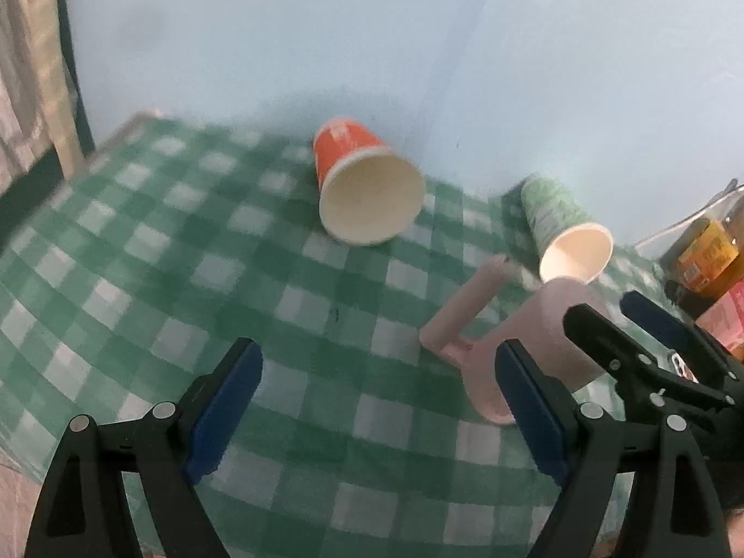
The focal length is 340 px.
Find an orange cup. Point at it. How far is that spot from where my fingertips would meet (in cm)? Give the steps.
Where the fingertips would meet: at (375, 336), depth ≈ 13.1 cm
Orange cup: at (371, 190), depth ≈ 26.7 cm
Ahead = object depth − fingertip depth = 26.7 − 13.1 = 13.6 cm
Right of the fingertips ≈ -0.3 cm
Down from the fingertips ≈ -8.1 cm
Distance = √(ahead² + right² + down²) = √(13.6² + (-0.3)² + (-8.1)²) = 15.8 cm
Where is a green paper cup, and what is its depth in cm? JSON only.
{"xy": [573, 244], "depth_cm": 34.2}
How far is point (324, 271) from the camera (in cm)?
26.0
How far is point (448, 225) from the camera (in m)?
0.34
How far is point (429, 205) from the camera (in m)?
0.36
